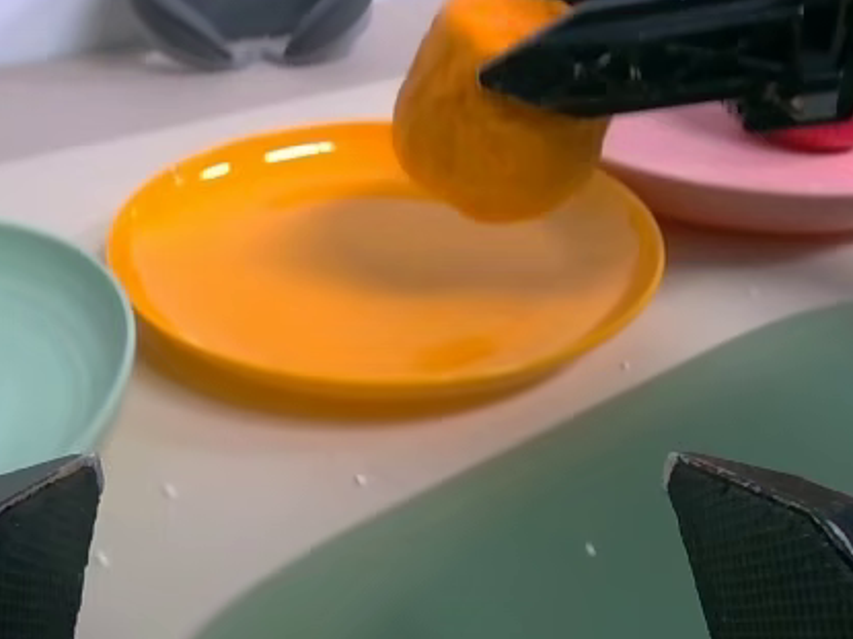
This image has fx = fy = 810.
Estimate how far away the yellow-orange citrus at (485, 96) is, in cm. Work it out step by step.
Actual size ≈ 6.2 cm
Opposite edges: (413, 64), (601, 147)
Apparent size = √((601 − 413)² + (147 − 64)²) = 206 px
Depth = focal length × actual size / apparent size = 810 × 6.2 / 206 = 24.4 cm
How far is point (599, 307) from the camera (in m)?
0.268
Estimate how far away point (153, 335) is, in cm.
26.0
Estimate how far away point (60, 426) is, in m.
0.229
